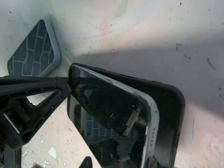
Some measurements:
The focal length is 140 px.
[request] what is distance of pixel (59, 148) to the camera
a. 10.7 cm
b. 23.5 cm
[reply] b. 23.5 cm
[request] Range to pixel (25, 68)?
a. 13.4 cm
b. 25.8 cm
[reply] b. 25.8 cm
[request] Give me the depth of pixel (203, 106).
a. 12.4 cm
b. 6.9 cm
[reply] a. 12.4 cm
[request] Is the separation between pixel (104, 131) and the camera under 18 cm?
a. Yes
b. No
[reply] a. Yes
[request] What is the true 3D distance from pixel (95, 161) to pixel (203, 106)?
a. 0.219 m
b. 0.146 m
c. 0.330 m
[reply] b. 0.146 m
